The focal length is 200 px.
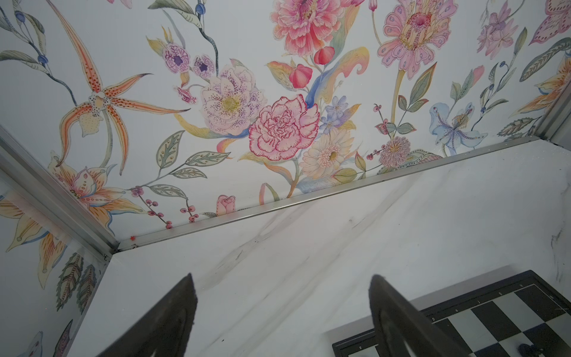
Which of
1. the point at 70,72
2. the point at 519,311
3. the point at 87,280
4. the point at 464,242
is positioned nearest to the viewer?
the point at 519,311

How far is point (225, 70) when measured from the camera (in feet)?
1.114

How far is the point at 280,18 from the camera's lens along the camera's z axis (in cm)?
32.0

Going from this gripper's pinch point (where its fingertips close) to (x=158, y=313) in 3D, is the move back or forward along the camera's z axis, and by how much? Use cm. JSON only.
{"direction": "back", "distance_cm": 2.3}

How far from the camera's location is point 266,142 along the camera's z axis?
0.430m

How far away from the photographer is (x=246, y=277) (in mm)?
360

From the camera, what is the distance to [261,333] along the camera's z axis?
296mm

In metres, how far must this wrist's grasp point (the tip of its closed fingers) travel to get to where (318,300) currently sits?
0.272

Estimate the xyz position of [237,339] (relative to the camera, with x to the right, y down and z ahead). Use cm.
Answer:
(-6.6, 22.8, 29.5)

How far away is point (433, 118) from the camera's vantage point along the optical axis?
1.660ft

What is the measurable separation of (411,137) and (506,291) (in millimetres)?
342

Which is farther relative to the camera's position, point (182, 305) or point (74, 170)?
point (74, 170)

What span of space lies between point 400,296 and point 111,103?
435mm

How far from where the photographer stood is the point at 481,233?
0.371 meters

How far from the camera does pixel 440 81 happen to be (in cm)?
45.3

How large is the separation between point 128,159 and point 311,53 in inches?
15.25

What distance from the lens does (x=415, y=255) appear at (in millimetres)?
355

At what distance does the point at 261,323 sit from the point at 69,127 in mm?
427

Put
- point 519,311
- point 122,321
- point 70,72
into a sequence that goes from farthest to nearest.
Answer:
point 122,321 → point 70,72 → point 519,311

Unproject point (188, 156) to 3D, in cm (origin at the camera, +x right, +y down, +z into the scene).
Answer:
(-19.2, -3.2, 40.6)

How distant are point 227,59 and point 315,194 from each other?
33.0cm

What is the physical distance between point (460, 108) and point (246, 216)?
0.591 m

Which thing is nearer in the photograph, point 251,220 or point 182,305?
point 182,305

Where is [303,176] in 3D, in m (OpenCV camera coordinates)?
(0.052, 0.007, 0.502)

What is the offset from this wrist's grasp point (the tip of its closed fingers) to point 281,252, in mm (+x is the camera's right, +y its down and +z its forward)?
(-1, 92, 295)

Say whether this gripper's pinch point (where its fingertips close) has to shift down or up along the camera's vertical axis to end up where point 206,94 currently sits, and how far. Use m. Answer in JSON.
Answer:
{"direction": "up", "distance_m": 0.180}

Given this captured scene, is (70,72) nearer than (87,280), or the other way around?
(70,72)
